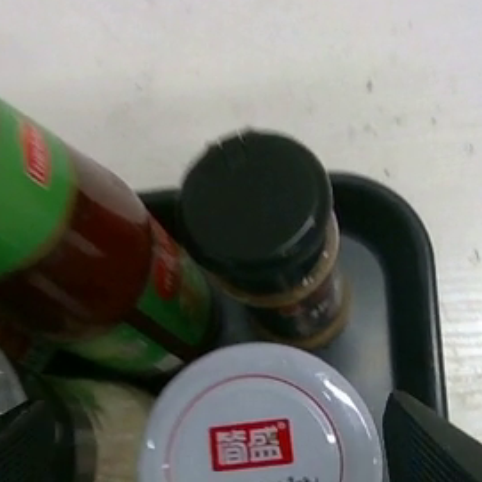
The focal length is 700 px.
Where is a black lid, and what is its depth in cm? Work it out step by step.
Location: (255, 208)
Edges: (187, 174), (324, 242)
Apparent size = sqrt((324 - 187)^2 + (242 - 174)^2) = 153 px
Real size ≈ 4.0 cm
Depth = focal length * real size / apparent size = 700 * 4.0 / 153 = 18.3 cm
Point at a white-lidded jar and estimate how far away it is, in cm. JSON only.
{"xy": [262, 449], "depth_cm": 17.3}
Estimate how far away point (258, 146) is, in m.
0.183
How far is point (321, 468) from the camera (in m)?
0.169
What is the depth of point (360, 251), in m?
0.280
